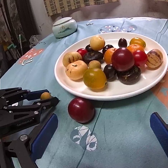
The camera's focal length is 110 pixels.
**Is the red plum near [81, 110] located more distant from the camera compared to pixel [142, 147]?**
yes

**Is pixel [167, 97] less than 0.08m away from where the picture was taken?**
no

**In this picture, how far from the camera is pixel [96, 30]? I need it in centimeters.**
45

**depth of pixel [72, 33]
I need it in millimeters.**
541

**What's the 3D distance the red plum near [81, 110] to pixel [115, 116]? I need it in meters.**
0.05

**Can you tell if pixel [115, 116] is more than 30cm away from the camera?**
no

